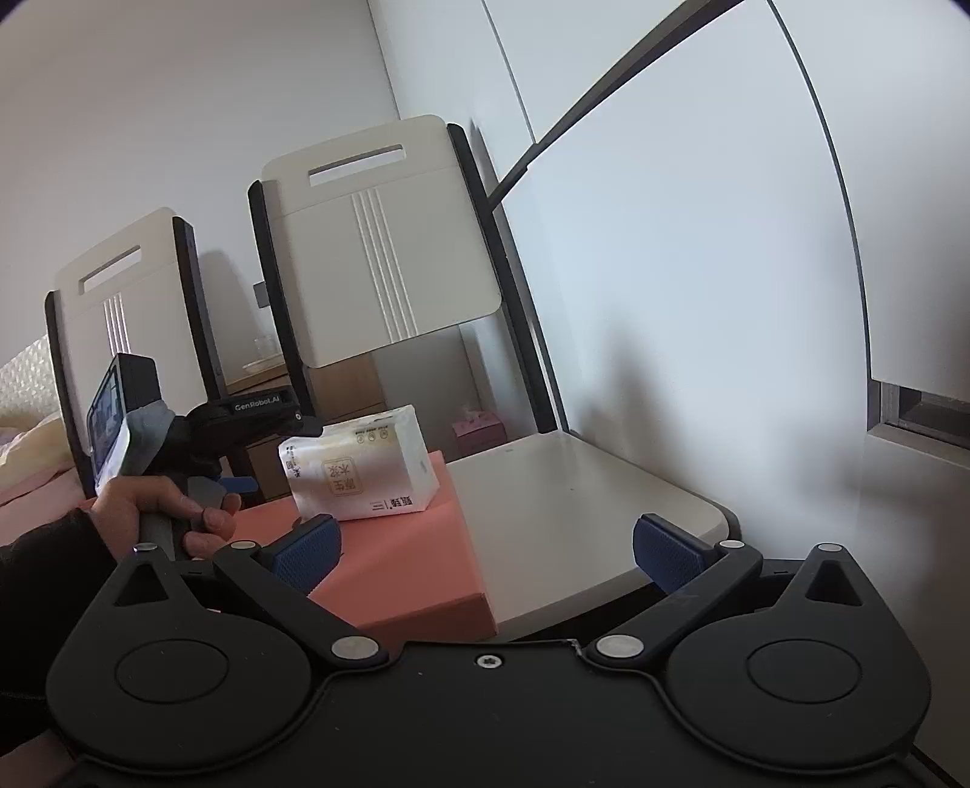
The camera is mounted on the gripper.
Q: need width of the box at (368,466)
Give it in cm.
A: 8.6
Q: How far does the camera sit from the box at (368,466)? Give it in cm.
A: 37.1
